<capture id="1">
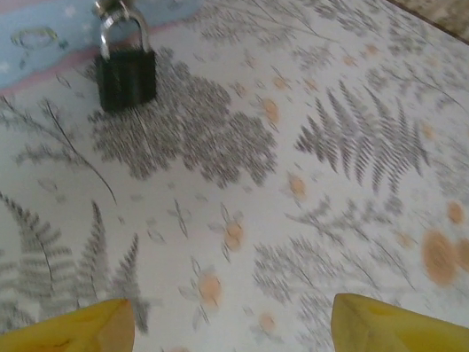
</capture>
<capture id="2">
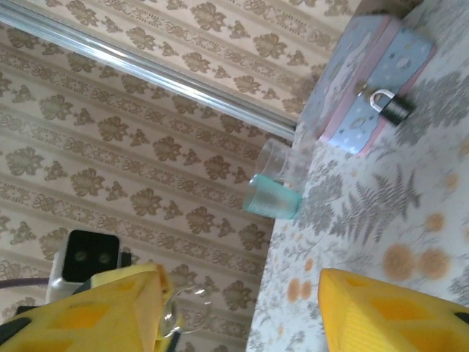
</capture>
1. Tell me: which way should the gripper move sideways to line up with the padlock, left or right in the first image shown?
left
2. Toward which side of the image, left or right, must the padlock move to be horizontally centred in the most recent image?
left
